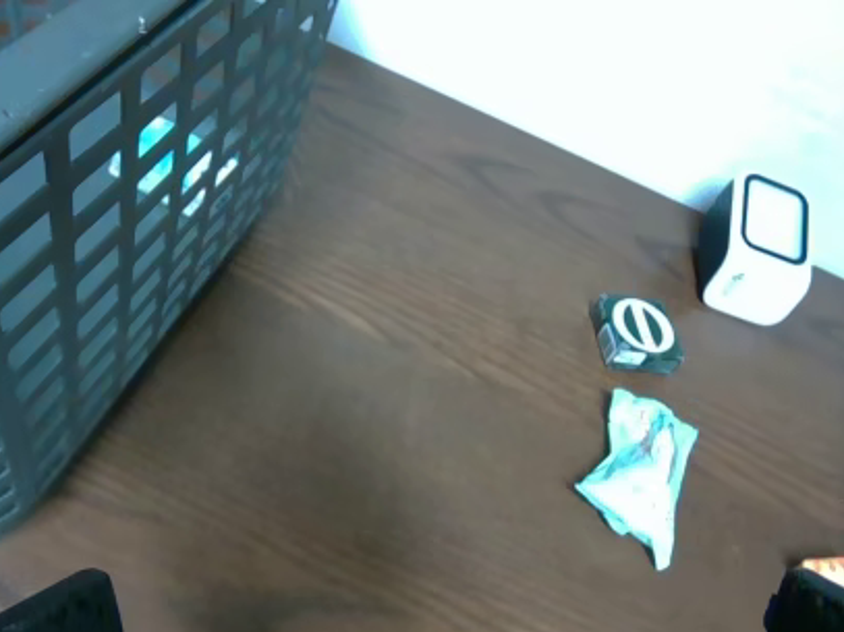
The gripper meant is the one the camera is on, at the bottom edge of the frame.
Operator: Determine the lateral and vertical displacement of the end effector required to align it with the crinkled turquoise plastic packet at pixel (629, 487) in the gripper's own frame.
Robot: 12.5 centimeters to the right, 19.0 centimeters down
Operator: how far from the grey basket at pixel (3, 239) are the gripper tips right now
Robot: About 15.9 centimeters
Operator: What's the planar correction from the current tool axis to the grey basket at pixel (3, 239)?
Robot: 11.6 centimeters to the left, 2.6 centimeters up
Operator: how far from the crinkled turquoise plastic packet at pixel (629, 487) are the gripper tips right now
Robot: About 37.3 centimeters
